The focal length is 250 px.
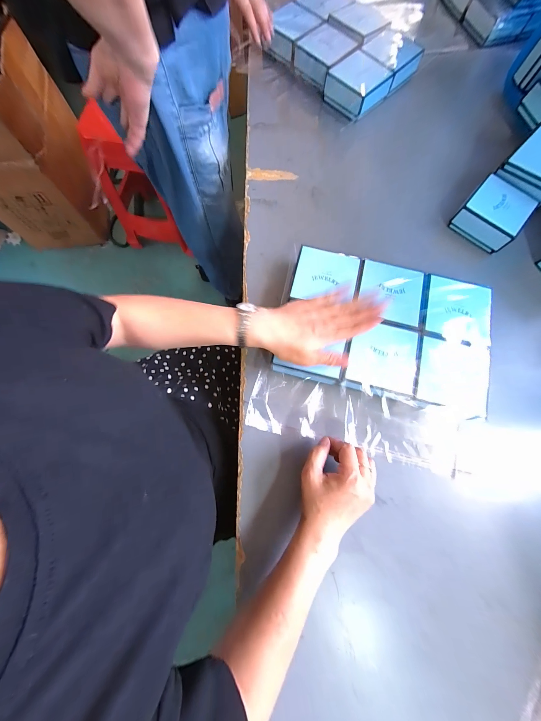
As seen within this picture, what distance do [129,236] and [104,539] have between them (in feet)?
4.922

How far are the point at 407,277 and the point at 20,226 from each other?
1716 mm

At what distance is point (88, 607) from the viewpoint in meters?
0.119

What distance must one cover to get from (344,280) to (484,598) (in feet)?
1.498

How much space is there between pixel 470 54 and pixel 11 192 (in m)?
1.601

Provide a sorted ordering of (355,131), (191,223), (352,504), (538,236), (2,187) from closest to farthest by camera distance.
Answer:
1. (352,504)
2. (538,236)
3. (355,131)
4. (191,223)
5. (2,187)

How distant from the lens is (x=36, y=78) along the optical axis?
0.946 meters

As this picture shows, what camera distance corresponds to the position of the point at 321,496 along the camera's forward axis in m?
0.283

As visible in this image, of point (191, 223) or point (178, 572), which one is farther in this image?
point (191, 223)

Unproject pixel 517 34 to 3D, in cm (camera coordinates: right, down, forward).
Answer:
(60.9, -80.7, 61.6)

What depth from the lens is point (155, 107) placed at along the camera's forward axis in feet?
1.334

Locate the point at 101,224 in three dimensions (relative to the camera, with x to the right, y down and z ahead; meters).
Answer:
(-0.865, -0.693, 1.274)

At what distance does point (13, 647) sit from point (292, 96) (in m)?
0.862

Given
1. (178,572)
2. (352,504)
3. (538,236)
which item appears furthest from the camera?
(538,236)

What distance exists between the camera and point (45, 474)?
14.0cm

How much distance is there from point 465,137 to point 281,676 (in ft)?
2.886

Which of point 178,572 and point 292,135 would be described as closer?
point 178,572

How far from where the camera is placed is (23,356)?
0.578 ft

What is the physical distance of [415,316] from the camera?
1.227ft

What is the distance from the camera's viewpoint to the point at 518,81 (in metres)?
0.543

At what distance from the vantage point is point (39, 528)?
0.122 m

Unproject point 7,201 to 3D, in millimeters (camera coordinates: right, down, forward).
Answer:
(-1120, -678, 1060)
